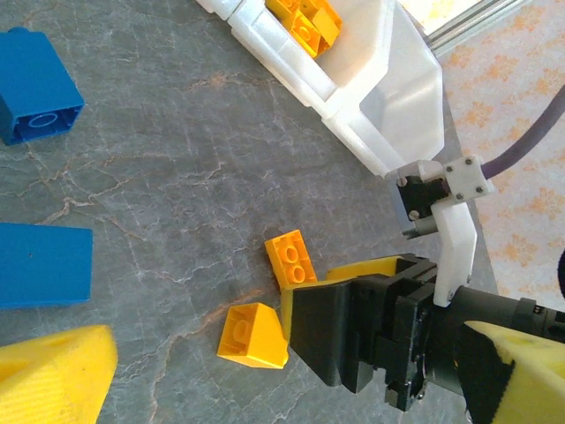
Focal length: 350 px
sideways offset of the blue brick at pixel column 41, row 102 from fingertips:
4.3 in to the left
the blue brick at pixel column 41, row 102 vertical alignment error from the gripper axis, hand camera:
1.9 in up
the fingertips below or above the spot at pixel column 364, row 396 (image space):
above
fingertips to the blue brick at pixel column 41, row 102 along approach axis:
3.6 in
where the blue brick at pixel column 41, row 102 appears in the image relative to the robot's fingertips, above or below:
above
